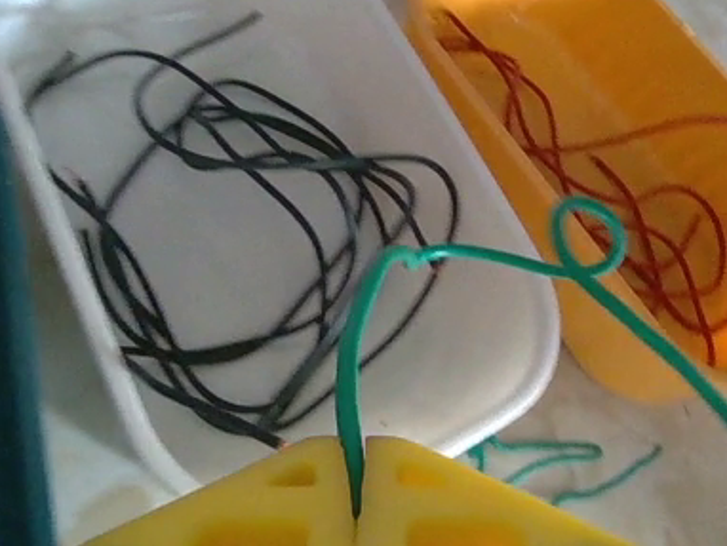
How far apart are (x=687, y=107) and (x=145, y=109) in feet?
0.942

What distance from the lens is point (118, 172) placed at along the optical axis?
1.016 feet

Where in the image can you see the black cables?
(229, 153)

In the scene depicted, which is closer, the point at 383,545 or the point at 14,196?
the point at 383,545

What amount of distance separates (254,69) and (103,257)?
122mm

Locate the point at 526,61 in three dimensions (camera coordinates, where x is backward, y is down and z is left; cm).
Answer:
(-42.8, -12.3, -9.5)

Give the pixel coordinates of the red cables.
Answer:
(648,219)

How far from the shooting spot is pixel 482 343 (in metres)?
0.305

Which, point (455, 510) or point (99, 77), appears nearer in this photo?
point (455, 510)

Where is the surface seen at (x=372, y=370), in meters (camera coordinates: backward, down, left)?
(-0.317, 0.040, -0.003)

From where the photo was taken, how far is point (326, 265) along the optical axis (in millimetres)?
324

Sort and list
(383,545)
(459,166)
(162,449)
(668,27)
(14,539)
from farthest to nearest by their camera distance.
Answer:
(668,27), (459,166), (14,539), (162,449), (383,545)

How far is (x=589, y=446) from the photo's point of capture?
340 millimetres

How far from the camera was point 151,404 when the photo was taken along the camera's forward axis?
278 millimetres

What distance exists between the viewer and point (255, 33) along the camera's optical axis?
357mm

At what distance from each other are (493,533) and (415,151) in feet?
0.847

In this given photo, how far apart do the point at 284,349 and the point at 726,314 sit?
0.791ft

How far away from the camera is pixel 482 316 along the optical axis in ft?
0.999

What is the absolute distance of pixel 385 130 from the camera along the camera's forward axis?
0.332 metres
